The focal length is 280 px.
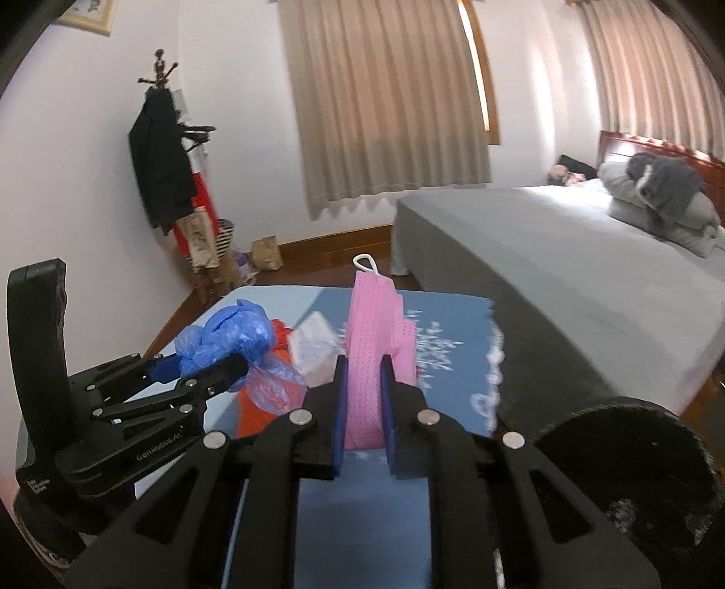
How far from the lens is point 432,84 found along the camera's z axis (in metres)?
1.619

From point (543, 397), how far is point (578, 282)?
0.284m

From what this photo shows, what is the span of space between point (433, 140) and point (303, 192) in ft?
3.569

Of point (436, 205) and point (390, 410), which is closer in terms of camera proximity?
point (390, 410)

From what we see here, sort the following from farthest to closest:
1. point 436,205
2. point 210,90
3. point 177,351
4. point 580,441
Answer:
point 210,90 → point 436,205 → point 580,441 → point 177,351

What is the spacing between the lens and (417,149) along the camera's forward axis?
1877mm

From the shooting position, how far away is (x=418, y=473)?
6.8 centimetres

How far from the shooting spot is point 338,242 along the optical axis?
222.9cm

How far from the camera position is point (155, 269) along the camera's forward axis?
126.2 centimetres

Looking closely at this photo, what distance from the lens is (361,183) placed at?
199.6cm

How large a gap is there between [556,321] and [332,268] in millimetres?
1749

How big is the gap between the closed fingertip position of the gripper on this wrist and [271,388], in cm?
8.9

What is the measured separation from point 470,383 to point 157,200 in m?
1.529

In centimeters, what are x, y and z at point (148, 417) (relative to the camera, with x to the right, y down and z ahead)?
(-10.3, 5.7, 9.3)

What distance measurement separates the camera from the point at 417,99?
168.8cm

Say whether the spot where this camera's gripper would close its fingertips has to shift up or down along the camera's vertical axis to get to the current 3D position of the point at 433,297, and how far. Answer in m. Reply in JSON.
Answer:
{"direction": "up", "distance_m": 0.037}

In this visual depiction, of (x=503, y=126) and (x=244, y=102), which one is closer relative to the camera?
(x=244, y=102)

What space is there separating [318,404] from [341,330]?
0.356 m

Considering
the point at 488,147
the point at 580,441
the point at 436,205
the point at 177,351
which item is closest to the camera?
the point at 177,351

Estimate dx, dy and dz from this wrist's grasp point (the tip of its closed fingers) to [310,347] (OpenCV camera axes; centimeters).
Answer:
(-6.1, 1.9, 17.1)

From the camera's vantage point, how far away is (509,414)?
65.6 centimetres

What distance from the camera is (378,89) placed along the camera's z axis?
1.637 meters

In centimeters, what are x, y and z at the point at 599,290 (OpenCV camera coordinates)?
(54.0, -1.8, 46.7)

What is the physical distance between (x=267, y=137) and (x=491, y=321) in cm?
204.9

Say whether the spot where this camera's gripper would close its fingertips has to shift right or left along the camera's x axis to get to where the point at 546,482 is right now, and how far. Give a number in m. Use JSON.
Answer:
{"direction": "right", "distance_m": 0.047}

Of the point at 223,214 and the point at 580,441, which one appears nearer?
the point at 580,441

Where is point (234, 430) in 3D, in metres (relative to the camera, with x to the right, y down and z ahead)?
(-0.161, 0.164, 0.288)
